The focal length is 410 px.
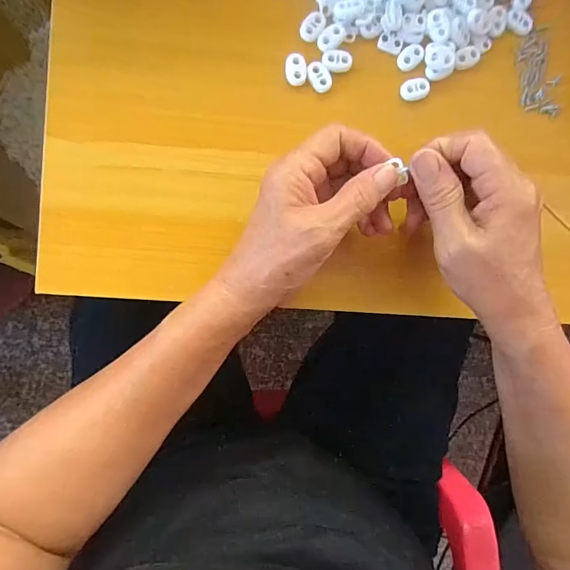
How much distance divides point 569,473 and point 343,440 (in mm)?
223

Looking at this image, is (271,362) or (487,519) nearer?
(487,519)

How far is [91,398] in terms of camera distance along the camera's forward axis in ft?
0.844

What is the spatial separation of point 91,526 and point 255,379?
0.576 m

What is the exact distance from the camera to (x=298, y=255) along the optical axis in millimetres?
241

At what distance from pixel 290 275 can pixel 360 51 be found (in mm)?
190

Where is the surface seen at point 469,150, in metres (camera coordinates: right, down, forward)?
(0.108, -0.079, 0.241)

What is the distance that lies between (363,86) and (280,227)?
0.149 meters

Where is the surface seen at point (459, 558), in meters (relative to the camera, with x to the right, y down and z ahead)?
(0.166, 0.260, 0.394)

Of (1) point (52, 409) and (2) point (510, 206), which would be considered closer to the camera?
(2) point (510, 206)

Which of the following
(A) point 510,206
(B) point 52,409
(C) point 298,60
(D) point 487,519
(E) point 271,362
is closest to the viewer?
(A) point 510,206

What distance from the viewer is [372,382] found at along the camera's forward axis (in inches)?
18.07

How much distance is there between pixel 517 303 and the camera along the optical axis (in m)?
0.239

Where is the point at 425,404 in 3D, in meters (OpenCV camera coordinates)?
(0.152, 0.130, 0.449)

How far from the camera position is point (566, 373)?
25.4 centimetres

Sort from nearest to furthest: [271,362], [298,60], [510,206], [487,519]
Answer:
[510,206] → [298,60] → [487,519] → [271,362]

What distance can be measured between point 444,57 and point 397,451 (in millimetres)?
374

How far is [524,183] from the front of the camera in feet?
0.756

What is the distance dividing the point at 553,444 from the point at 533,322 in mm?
90

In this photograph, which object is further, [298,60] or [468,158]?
[298,60]

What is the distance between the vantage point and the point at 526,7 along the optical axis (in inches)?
12.67

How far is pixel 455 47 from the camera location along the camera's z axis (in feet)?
1.031

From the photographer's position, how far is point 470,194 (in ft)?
0.842
